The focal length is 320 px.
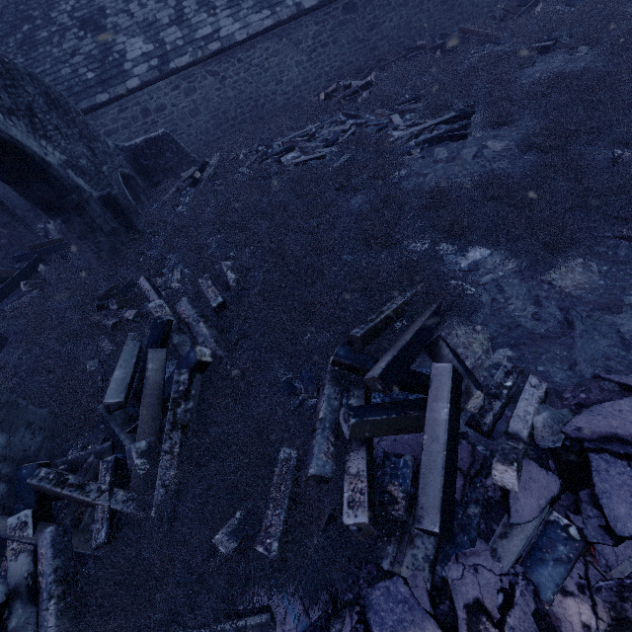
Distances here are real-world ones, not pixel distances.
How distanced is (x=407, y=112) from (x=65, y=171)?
783 cm

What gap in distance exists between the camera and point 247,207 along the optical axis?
7.22 metres

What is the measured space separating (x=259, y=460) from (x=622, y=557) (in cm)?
249

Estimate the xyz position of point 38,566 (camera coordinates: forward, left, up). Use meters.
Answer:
(2.65, 2.33, -2.10)

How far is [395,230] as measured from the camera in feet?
16.0

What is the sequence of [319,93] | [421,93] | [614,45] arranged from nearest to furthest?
[614,45] < [421,93] < [319,93]

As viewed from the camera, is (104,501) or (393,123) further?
(393,123)

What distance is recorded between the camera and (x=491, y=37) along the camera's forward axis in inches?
426

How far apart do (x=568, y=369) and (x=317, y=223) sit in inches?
157

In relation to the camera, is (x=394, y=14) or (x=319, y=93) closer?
(x=319, y=93)

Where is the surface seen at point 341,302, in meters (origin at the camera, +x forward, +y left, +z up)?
(3.90, -0.31, 0.16)

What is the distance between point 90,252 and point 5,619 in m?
6.34

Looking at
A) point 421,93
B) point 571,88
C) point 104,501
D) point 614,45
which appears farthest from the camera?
point 421,93

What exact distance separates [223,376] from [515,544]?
2.93 m

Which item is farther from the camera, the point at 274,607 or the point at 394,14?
the point at 394,14

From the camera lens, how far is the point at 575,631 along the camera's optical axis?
1765mm

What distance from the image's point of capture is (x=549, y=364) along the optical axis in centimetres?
285

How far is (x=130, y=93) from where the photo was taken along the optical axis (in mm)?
10852

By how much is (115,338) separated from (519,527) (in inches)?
220

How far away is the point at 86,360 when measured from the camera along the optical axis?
466 cm

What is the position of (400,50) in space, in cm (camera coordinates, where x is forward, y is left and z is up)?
(1293, -345, 1085)

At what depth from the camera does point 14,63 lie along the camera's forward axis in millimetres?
6129

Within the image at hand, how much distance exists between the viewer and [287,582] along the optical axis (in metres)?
2.13
